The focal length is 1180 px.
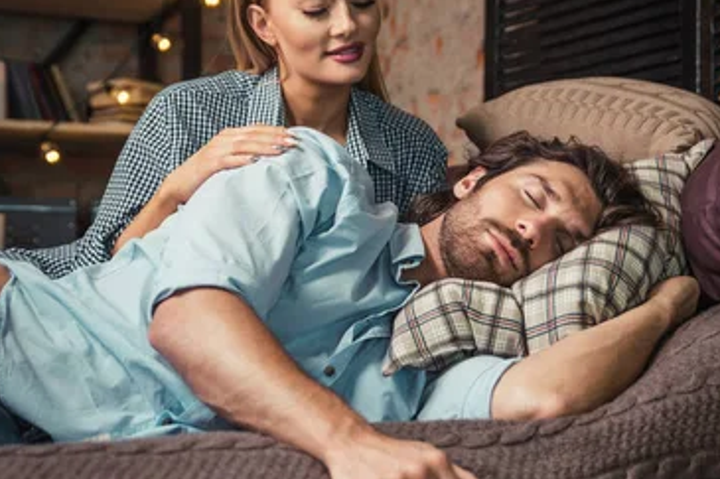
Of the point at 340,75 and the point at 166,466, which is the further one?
the point at 340,75

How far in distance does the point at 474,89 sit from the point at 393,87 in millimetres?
557

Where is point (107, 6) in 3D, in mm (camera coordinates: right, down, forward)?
(-901, -832, 4261)

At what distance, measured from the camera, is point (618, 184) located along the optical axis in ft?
5.14

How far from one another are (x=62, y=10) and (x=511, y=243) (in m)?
3.19

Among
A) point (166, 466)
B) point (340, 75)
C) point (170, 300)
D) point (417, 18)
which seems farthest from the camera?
point (417, 18)

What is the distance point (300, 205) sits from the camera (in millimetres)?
1366

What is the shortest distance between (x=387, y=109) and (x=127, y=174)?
0.50m

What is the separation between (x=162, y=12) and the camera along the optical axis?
4360 mm

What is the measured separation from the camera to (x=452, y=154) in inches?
153

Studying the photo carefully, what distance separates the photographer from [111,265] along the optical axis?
151 cm

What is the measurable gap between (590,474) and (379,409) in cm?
37

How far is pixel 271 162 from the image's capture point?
1395 mm

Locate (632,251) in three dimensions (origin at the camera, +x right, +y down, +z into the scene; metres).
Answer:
(0.34, 0.01, 1.45)

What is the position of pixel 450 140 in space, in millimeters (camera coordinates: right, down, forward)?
(300, -325, 3876)

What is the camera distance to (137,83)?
13.5ft

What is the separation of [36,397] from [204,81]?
0.88 m

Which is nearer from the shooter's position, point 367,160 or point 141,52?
point 367,160

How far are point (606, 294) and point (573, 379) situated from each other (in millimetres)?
232

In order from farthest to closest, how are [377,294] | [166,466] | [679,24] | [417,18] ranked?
[417,18] → [679,24] → [377,294] → [166,466]

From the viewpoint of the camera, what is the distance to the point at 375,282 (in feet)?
4.86

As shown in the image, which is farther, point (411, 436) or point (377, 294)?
point (377, 294)

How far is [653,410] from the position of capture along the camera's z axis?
3.65 ft
